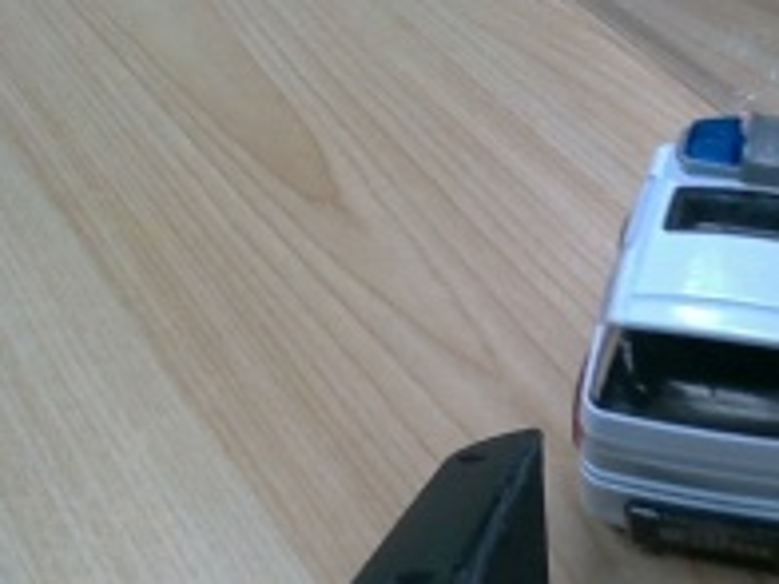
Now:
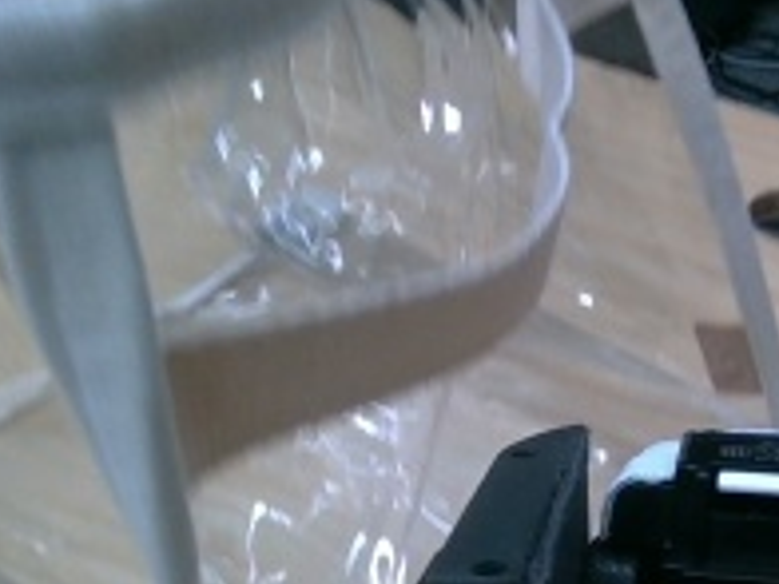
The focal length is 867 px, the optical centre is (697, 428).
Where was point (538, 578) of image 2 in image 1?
on the gripper
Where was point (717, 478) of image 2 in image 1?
moved
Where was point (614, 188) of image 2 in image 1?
out of view
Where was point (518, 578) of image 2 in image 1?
on the gripper
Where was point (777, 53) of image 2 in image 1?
out of view
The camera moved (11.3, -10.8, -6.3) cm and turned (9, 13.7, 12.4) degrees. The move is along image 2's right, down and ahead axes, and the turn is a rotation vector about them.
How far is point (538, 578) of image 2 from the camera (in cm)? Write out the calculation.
In image 1: it moves with the camera, so can't triangulate
Depth by eye ≈ 7.3 cm
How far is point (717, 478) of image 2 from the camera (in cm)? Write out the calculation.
In image 1: it moved, so can't triangulate
Depth by eye ≈ 9.1 cm
